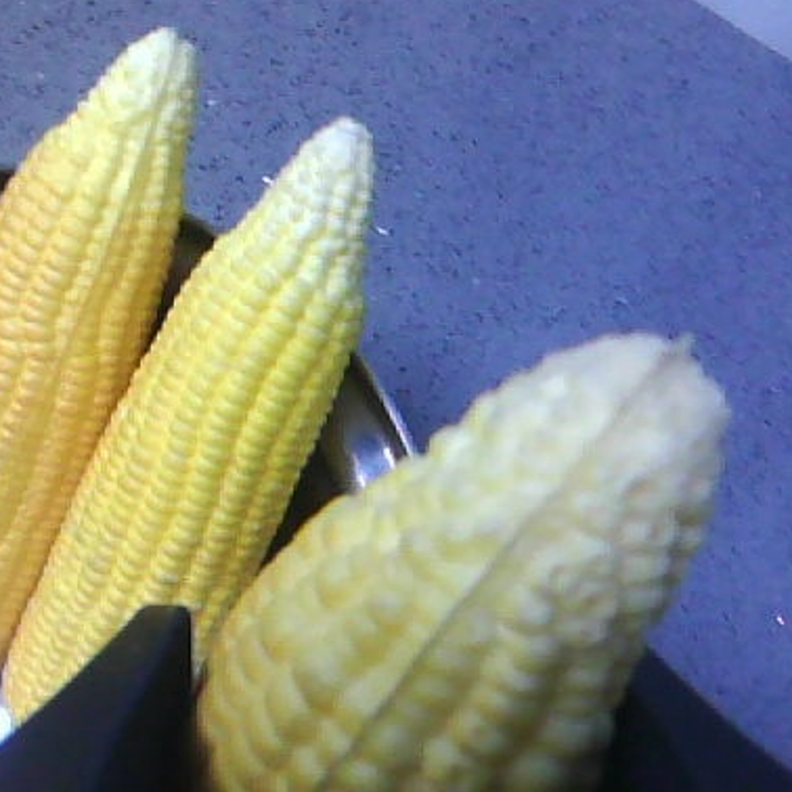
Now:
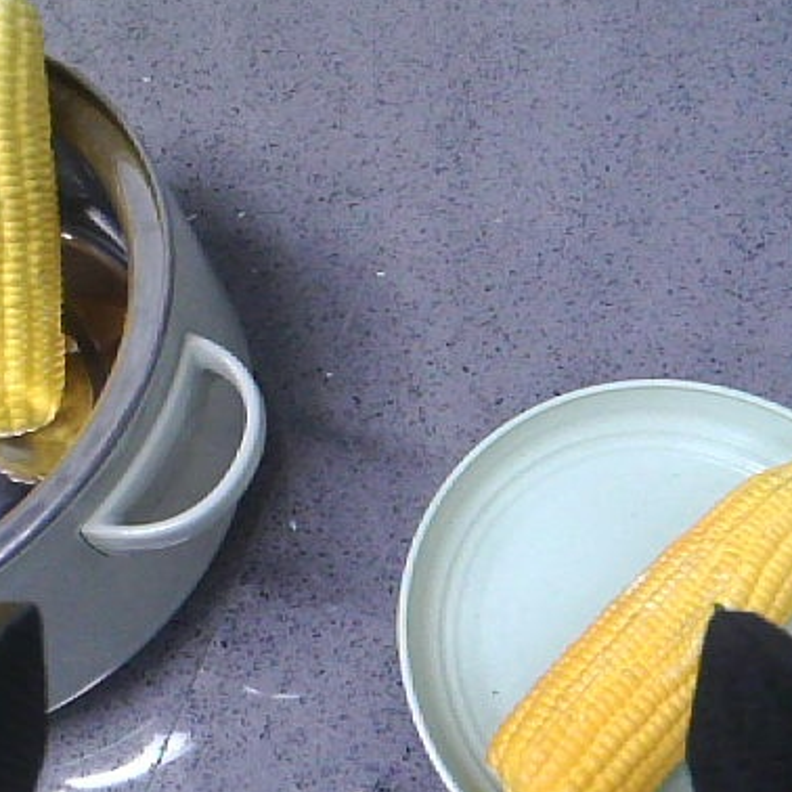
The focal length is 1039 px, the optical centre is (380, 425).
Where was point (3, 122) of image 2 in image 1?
[252, 452]
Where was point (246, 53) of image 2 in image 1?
[511, 242]
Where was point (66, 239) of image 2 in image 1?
hidden
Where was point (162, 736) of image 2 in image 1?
out of view
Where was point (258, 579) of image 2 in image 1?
out of view
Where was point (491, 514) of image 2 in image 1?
out of view
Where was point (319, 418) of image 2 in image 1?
out of view
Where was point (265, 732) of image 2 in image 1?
out of view
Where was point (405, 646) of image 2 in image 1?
out of view
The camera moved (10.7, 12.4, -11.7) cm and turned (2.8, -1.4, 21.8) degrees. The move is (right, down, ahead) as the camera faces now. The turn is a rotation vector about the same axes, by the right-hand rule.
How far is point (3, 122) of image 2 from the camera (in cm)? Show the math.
Same point in image 1: (252, 452)
Lens distortion: small
Corrected for the turn = (252, 452) rotated by (-2.8, 1.4, -21.8) degrees = (305, 543)
Parallax in y = 543 - 122 = 421 px
Pixels from centre = 543 - 425 = 118 px
Depth = (focal length * move down - pixels from centre * move ahead) / parallax = (1039 * 12.4 - 118 * (-11.7)) / 421 = (12883.6 - (-1380.6)) / 421 = 14264.2 / 421 = 33.9 cm
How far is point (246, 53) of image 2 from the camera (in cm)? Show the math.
Same point in image 1: (511, 242)
Lens distortion: small
Corrected for the turn = (511, 242) rotated by (-2.8, 1.4, -21.8) degrees = (468, 252)
Parallax in x = 468 - 246 = 222 px
Pixels from centre = 468 - 380 = 88 px
Depth = (focal length * move right - pixels from centre * move ahead) / parallax = (1039 * 10.7 - 88 * (-11.7)) / 222 = (11117.3 - (-1029.6)) / 222 = 12146.9 / 222 = 54.7 cm
